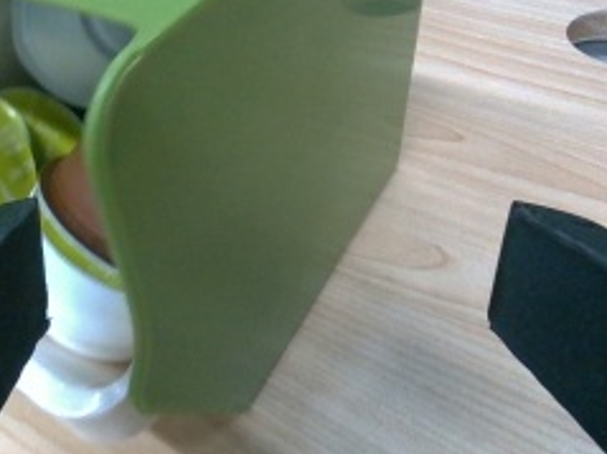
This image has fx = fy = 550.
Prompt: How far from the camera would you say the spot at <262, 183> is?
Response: 11.8cm from the camera.

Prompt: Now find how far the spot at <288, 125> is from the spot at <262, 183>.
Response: Looks like 1.4cm.

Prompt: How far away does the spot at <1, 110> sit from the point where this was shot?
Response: Maybe 14.3cm.

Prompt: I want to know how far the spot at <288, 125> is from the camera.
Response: 11.9cm or so.

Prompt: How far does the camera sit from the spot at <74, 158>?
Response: Roughly 12.2cm from the viewpoint.

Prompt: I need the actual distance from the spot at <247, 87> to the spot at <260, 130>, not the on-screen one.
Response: Looks like 1.2cm.

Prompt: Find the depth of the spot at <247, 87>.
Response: The depth is 9.7cm.

